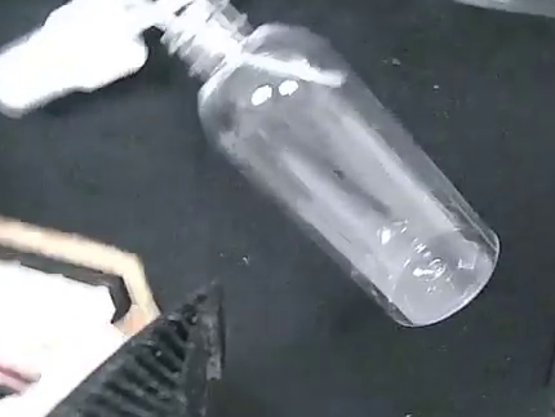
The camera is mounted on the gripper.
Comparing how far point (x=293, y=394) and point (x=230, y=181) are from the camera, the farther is point (x=293, y=394).
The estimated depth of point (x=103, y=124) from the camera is 0.188 metres.
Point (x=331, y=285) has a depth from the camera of 0.212 metres.
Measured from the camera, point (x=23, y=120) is 0.187 metres away.
